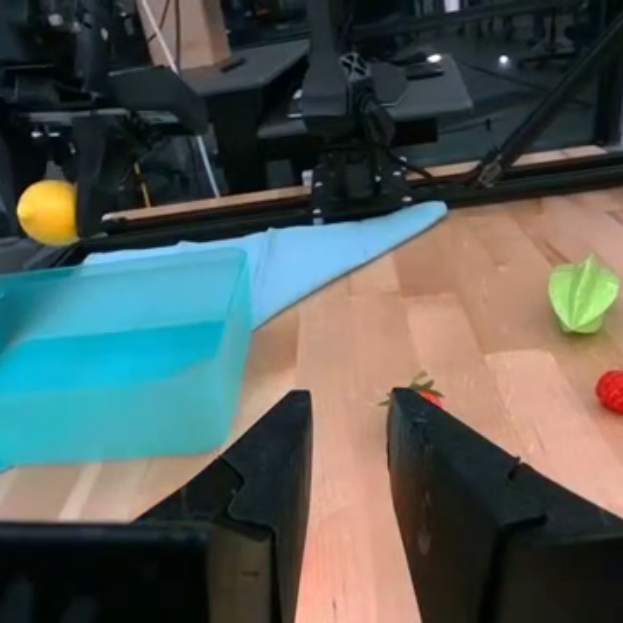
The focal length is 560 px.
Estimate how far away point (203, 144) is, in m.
0.972
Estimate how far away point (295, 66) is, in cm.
105.4
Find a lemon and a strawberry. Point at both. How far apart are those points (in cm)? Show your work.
Lemon: pixel (47, 201), depth ≈ 35.4 cm
Strawberry: pixel (620, 397), depth ≈ 33.1 cm
Difference in the image plane ≈ 37.1 cm
Depth difference = 35.4 - 33.1 = 2.3 cm
Distance = √(difference in the image plane² + depth difference²) = √(37.1² + 2.3²) = 37.2 cm
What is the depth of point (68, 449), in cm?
36.5
